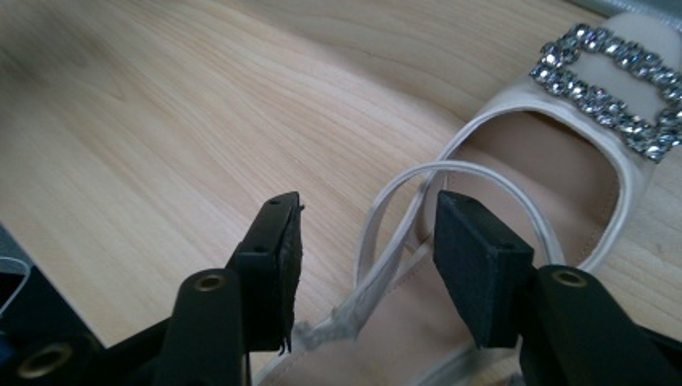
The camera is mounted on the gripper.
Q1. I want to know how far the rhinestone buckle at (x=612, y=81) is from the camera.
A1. 5.7 inches

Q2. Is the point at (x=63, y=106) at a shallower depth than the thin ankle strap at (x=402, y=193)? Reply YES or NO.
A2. NO

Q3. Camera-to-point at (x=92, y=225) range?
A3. 9.0 inches

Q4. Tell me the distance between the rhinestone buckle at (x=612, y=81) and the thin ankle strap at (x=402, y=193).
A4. 4.0 inches

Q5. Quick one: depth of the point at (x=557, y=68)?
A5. 5.8 inches

